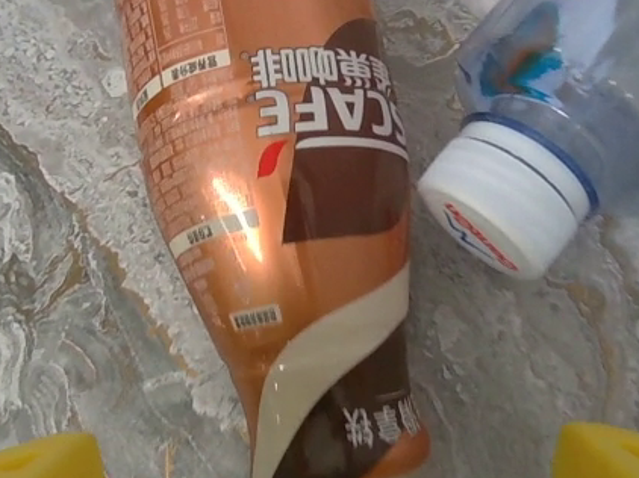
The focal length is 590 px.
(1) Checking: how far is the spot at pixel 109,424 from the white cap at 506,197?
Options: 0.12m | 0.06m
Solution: 0.12m
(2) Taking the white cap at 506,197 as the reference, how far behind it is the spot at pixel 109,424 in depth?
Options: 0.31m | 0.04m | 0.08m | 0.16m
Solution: 0.04m
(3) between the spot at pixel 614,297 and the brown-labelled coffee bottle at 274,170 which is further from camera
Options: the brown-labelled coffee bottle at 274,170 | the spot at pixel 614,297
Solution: the spot at pixel 614,297
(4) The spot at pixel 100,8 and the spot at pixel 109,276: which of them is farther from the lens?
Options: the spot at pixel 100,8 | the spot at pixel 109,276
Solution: the spot at pixel 100,8
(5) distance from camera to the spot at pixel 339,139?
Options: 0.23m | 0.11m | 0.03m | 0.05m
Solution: 0.11m
